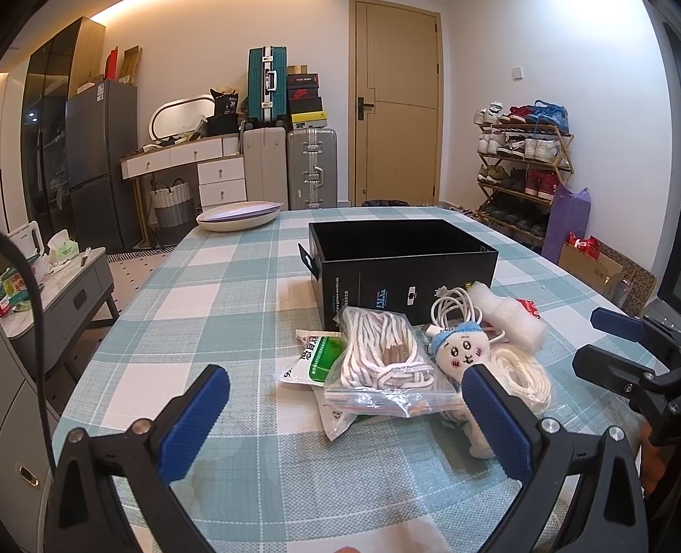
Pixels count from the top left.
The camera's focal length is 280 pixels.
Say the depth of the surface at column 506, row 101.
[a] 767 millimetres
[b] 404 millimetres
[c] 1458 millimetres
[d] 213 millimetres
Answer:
[c]
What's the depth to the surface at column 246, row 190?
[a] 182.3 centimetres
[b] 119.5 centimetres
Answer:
[a]
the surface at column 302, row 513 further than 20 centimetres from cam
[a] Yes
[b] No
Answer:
[b]
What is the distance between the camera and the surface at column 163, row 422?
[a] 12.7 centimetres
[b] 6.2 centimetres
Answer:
[b]
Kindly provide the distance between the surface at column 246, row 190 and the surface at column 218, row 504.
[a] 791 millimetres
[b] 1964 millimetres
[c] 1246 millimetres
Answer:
[b]
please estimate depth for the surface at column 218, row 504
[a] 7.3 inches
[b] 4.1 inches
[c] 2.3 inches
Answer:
[b]
